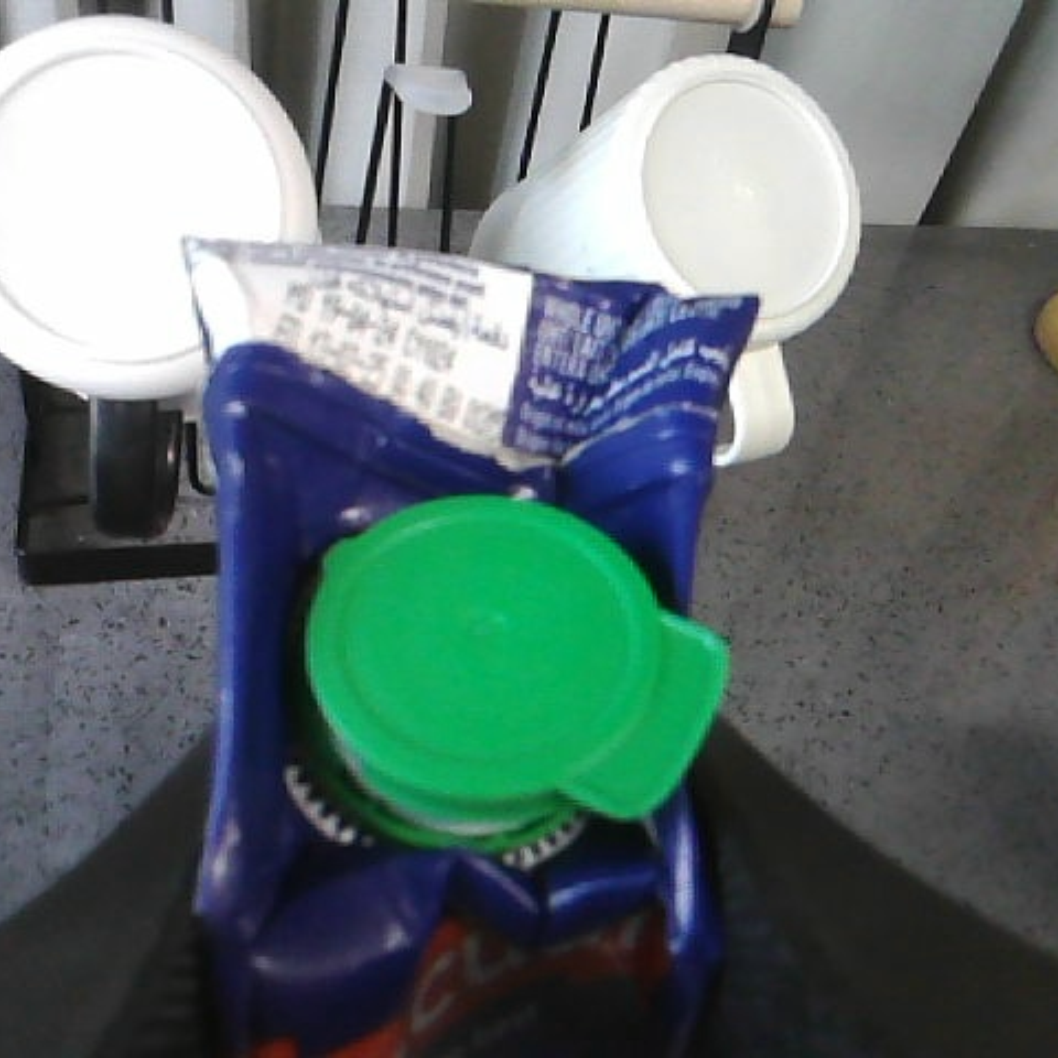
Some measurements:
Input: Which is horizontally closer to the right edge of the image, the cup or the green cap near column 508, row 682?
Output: the cup
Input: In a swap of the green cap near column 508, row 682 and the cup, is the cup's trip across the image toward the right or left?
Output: left
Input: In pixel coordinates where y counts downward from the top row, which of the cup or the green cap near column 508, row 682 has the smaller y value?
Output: the cup
